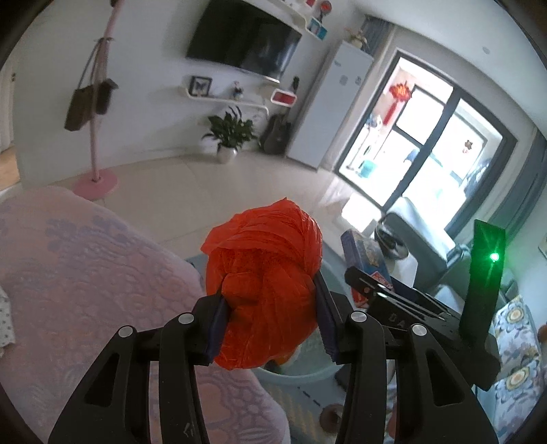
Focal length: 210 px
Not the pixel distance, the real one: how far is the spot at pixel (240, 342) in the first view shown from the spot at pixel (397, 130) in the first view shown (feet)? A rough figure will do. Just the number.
14

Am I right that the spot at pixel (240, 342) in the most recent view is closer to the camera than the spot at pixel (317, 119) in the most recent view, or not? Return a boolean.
true

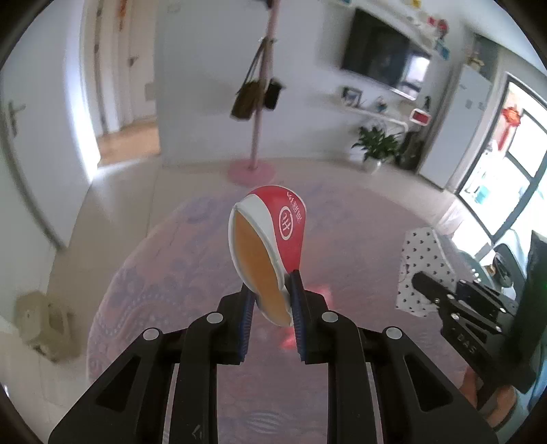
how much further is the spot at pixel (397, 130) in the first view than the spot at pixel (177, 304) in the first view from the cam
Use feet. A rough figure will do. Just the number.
10

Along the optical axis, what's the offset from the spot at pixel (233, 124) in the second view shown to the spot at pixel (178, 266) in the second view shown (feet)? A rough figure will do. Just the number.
-4

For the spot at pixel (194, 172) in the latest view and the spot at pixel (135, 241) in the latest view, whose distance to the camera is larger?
spot at pixel (194, 172) in the latest view

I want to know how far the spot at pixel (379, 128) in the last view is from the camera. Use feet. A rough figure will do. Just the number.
6

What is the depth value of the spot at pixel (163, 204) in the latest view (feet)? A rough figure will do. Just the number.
4

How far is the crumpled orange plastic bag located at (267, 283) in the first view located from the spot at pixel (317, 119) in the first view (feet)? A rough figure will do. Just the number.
8

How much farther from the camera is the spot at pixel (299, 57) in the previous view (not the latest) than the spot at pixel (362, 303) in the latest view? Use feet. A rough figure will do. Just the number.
5

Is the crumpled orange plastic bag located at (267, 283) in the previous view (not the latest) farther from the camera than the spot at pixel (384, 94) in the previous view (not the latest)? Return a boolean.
false

